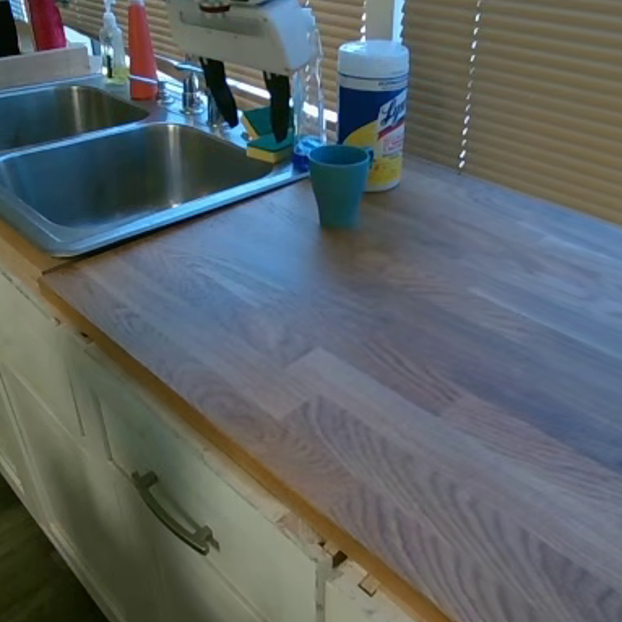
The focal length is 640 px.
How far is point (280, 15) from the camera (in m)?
0.641
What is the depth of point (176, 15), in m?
0.743
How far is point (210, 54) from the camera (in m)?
0.744
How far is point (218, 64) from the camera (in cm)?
77.0
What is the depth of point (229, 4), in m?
0.659
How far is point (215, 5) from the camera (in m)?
0.675
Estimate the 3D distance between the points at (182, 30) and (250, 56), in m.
0.111
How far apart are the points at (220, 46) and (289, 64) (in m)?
0.107
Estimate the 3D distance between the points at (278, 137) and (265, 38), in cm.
12.6
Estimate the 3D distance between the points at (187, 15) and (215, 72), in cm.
6.9
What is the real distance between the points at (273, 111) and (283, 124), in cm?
2.4
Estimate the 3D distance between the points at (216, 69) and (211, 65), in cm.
0.7
